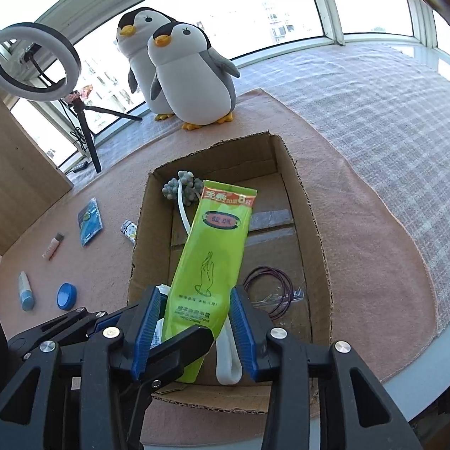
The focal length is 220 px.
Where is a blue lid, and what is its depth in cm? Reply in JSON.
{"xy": [67, 292], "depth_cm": 32.5}
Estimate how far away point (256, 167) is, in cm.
26.0
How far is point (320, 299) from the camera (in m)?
0.14
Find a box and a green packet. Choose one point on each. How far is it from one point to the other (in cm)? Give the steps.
Box: at (284, 239), depth ~ 21.9 cm
Green packet: at (207, 271), depth ~ 13.5 cm
Difference in the image plane ~ 8.9 cm
Depth difference = 21.9 - 13.5 = 8.4 cm
Straight-line distance = sqrt(difference in the image plane**2 + depth difference**2) = sqrt(8.9**2 + 8.4**2) = 12.2 cm
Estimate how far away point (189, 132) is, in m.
0.40
